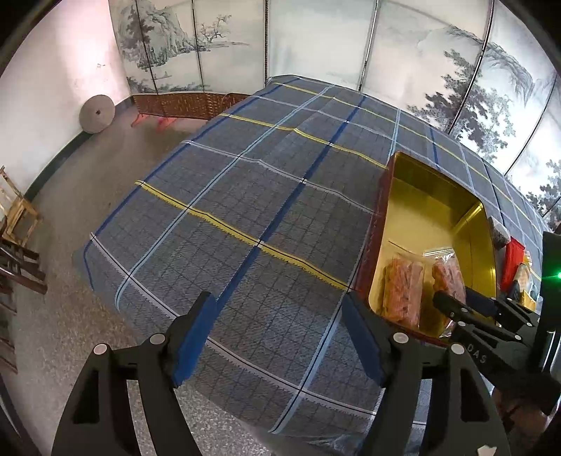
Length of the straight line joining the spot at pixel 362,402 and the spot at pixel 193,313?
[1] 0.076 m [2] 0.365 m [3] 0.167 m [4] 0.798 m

[3]

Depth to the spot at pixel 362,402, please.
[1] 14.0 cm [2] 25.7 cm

[1]

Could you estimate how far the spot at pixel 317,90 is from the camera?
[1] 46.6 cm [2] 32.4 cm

[1]

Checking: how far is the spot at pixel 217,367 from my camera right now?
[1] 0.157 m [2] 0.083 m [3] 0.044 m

[1]

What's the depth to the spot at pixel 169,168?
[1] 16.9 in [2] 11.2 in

[2]

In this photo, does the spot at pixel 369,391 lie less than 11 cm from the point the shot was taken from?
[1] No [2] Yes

[1]

